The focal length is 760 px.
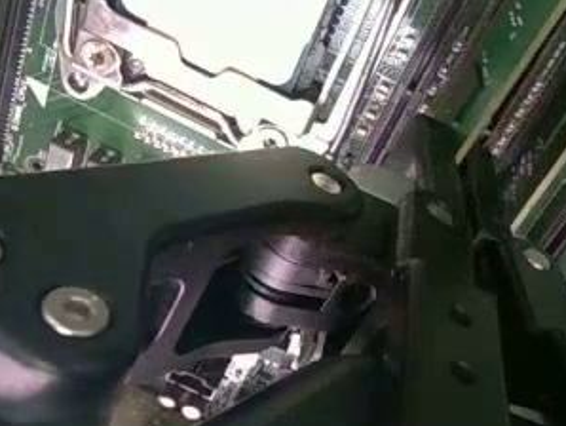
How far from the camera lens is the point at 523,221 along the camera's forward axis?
0.572ft

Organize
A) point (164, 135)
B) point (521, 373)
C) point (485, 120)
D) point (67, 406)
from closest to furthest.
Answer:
point (67, 406) < point (521, 373) < point (485, 120) < point (164, 135)

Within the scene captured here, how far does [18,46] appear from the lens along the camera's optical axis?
19.8 centimetres

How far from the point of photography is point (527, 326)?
0.350ft

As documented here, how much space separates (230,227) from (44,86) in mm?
122

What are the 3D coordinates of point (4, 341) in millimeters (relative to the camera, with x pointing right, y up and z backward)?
(-24, -11, -71)

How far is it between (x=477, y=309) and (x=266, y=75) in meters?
0.097

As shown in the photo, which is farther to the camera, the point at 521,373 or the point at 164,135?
the point at 164,135

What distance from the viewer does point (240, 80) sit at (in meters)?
0.180

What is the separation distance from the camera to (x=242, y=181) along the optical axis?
10.7cm

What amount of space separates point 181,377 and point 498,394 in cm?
16.8

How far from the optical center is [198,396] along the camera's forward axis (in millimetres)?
239

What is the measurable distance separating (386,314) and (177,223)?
2.9 centimetres

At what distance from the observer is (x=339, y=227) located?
0.116 m

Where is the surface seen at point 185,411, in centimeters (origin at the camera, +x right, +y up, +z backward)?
(-2.9, -6.1, -23.9)

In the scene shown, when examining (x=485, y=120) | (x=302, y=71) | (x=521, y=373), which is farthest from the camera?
(x=302, y=71)

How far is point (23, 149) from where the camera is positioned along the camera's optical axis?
0.216 m

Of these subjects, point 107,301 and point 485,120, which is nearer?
point 107,301

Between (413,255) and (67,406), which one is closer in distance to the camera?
(67,406)

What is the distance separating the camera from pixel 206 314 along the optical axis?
108 mm

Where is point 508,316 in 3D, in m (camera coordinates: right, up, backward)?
(0.035, -0.016, -0.112)

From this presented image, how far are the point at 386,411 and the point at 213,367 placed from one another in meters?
0.164

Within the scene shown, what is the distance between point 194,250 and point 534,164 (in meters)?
0.100
